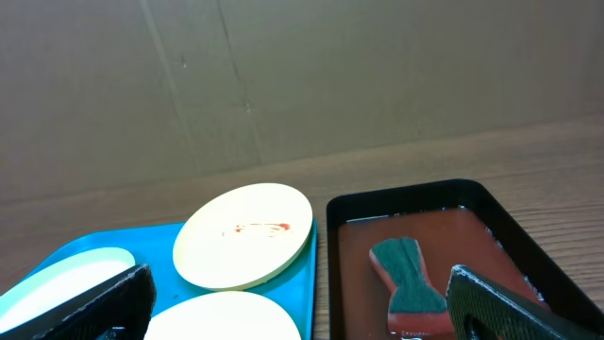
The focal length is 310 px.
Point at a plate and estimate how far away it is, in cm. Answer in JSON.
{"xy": [242, 237], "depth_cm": 41.3}
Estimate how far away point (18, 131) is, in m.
0.684
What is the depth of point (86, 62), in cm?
60.6
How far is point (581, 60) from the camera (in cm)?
52.2
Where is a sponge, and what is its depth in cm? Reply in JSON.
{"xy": [418, 314], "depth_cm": 24.6}
